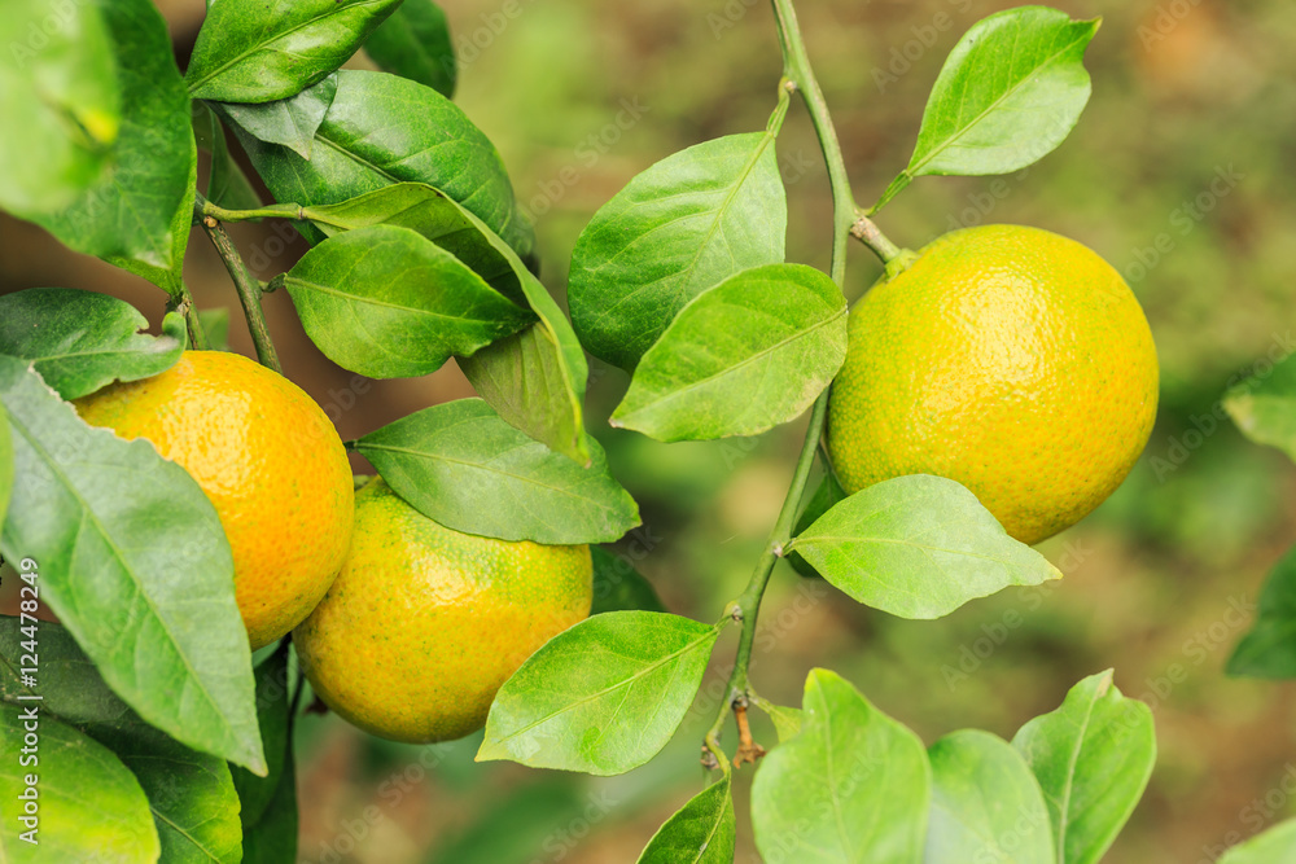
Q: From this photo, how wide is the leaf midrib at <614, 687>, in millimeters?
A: 1 millimeter.
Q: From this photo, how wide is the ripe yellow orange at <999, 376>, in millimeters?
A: 65 millimeters.
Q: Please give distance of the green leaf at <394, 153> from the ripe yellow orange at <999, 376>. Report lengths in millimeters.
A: 132 millimeters.
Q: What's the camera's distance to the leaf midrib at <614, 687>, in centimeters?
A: 27.2 centimeters.
